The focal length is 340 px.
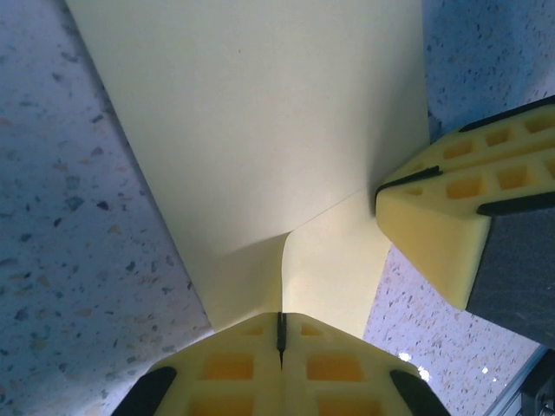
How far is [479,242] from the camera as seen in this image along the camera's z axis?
0.278 ft

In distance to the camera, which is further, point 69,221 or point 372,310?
point 372,310

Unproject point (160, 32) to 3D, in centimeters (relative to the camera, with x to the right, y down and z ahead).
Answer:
(-2.6, -3.8, 7.3)

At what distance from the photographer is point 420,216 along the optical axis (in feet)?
0.323

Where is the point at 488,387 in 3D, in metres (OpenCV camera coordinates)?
(0.141, 0.120, 0.223)

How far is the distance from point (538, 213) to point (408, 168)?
0.046 meters

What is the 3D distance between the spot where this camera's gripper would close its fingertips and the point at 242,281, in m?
0.018

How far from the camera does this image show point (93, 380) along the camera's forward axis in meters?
0.084

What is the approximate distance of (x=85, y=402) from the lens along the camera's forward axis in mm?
84

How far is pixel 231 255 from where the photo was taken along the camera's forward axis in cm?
9.6

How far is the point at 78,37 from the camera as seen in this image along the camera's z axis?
0.066 meters

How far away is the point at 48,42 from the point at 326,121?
0.070 m

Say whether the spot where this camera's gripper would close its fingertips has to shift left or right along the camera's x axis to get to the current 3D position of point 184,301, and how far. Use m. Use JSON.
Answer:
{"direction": "left", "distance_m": 0.027}

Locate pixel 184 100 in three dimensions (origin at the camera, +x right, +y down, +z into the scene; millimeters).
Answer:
(-22, -25, 79)

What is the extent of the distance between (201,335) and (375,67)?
0.098 meters

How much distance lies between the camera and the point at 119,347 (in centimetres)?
8.6

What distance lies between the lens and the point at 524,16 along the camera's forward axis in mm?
142

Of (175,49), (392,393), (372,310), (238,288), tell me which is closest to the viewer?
(392,393)

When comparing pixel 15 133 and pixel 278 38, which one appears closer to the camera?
pixel 15 133

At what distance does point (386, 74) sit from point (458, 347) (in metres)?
0.156

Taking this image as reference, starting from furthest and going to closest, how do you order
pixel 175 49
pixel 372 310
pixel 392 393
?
pixel 372 310 > pixel 175 49 > pixel 392 393

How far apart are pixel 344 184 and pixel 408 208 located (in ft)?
0.071

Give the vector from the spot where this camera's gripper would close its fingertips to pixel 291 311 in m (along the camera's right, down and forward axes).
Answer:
(0.004, 0.001, 0.021)

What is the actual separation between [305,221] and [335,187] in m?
0.015

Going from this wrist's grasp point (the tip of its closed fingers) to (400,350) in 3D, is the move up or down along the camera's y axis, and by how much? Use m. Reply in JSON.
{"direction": "down", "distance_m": 0.032}

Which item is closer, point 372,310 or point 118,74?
point 118,74

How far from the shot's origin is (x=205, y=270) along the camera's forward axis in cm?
9.3
